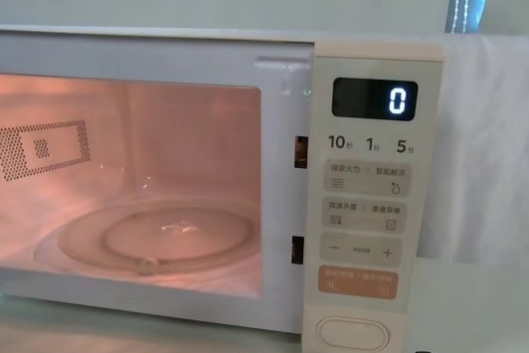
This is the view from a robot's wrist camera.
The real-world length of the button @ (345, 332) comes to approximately 5.6 centimeters.
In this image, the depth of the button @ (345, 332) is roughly 30.4 centimeters.
